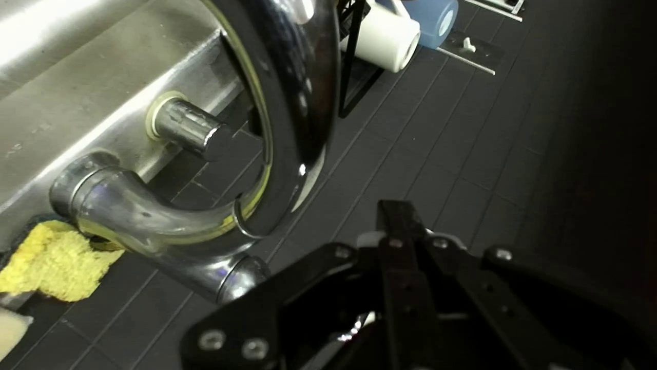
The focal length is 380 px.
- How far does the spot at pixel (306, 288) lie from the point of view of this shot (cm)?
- That's 10.1 centimeters.
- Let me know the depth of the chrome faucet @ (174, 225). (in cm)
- Depth: 26.6 centimeters.
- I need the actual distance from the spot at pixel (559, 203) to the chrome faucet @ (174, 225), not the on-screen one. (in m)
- 0.461 meters
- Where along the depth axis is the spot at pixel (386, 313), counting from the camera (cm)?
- Around 8.6 centimeters.
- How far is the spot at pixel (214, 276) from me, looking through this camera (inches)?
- The depth is 10.5 inches.
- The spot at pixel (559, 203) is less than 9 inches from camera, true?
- no
